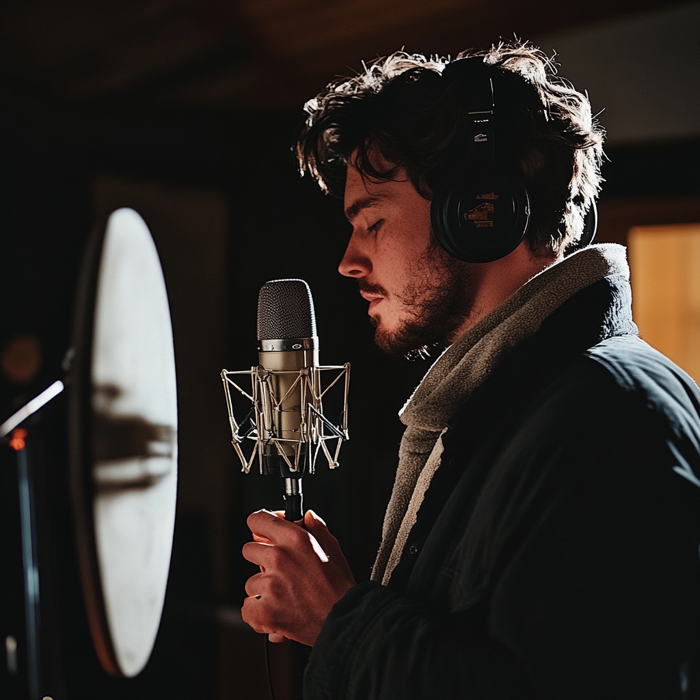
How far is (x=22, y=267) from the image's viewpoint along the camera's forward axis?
1.36 meters

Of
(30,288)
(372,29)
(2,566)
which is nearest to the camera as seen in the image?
(2,566)

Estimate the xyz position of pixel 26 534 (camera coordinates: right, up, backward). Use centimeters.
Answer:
(-45, -25, -88)

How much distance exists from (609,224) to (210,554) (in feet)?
5.79

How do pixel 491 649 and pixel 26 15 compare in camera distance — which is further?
pixel 26 15

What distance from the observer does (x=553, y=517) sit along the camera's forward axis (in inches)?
21.9

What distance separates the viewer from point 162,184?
1.49 metres

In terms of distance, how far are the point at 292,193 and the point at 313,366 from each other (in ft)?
3.99

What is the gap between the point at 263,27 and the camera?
6.35 feet

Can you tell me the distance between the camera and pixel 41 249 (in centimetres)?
132

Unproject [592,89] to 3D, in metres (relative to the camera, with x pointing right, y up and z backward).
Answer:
(0.87, 0.94, -2.29)

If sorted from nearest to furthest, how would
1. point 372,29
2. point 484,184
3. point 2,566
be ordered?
1. point 484,184
2. point 2,566
3. point 372,29

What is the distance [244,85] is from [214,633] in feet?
5.30

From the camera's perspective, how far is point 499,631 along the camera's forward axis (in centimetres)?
56

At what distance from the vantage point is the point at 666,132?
2.21 metres

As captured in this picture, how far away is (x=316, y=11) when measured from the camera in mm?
1913

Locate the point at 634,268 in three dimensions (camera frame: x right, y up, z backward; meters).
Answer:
(1.85, 0.53, -4.12)

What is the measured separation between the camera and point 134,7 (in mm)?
1707

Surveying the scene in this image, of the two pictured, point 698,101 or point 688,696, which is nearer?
point 688,696

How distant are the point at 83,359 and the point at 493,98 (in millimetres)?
650

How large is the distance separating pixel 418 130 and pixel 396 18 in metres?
1.21

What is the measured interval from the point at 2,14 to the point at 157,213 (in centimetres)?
70

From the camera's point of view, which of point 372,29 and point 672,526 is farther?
point 372,29
